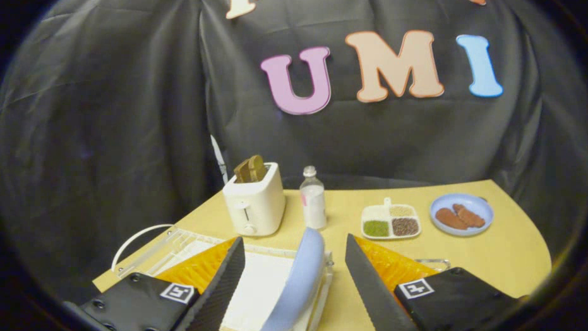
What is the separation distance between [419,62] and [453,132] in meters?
0.351

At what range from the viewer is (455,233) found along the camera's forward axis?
0.381m

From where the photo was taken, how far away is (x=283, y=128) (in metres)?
0.946

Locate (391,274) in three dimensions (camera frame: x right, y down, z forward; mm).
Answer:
(52, 68, 88)

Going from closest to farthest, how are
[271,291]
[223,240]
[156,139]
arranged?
[271,291], [223,240], [156,139]

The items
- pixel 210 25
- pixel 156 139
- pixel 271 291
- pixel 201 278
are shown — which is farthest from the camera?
pixel 210 25

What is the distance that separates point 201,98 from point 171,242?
780mm

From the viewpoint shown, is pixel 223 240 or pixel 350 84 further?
pixel 350 84

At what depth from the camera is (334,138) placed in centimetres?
88.3

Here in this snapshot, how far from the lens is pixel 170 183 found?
0.751 m

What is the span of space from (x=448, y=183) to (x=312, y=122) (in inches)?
27.11

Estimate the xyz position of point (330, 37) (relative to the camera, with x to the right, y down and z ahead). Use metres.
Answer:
(0.150, -0.620, 0.711)

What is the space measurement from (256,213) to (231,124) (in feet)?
2.109

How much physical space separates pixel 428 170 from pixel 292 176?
2.101ft

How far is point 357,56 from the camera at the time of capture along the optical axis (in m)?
0.704

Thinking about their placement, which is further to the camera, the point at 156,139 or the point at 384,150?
the point at 384,150

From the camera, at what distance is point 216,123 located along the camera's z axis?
38.58 inches

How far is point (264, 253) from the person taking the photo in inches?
18.09

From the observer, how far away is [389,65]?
26.34 inches

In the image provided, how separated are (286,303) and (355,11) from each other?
1.040 metres

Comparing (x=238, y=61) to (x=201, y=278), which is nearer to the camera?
(x=201, y=278)

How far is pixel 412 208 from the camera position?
0.551 metres

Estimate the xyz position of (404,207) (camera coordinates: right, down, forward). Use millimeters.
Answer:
(341, 151, 566)
